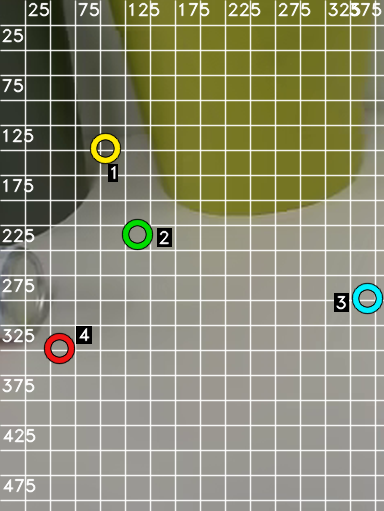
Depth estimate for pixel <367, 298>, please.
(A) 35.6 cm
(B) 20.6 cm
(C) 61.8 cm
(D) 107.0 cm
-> A
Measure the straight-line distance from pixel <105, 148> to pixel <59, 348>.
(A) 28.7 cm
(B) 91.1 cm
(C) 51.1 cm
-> A
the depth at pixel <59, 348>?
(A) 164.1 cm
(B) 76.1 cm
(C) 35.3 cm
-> C
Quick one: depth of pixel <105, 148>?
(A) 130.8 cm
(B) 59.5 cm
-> B
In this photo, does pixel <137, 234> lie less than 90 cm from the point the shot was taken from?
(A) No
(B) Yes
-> B
